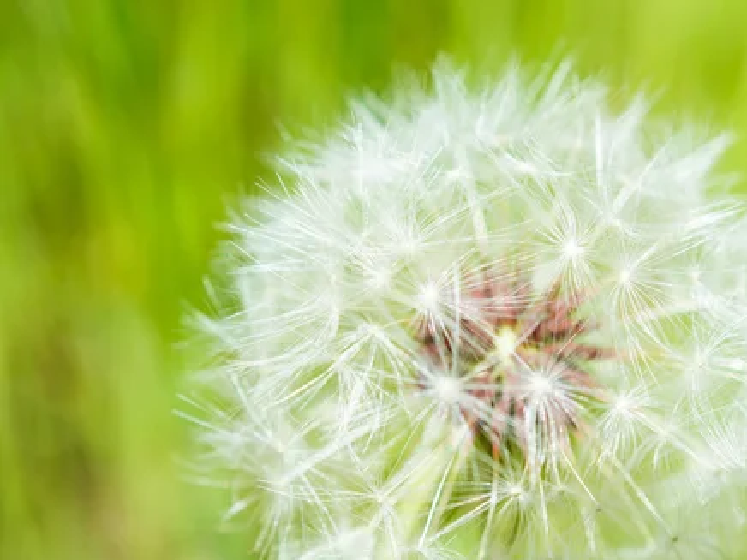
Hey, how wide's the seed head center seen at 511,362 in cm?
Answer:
1.3
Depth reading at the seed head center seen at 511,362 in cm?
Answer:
12.7
